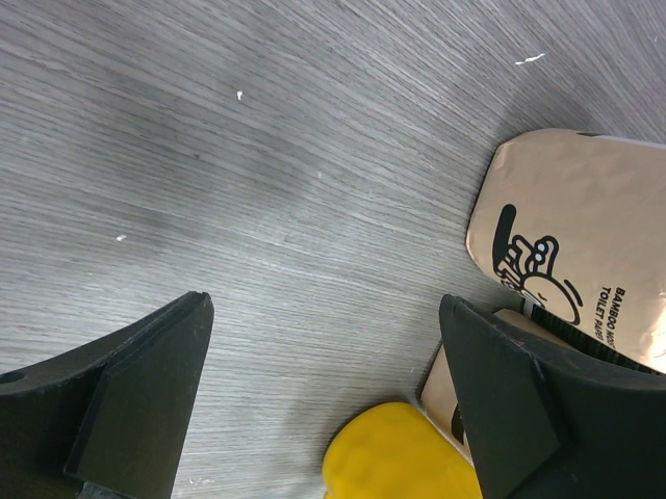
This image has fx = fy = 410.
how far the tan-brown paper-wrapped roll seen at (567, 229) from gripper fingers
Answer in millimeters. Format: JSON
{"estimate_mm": 124}

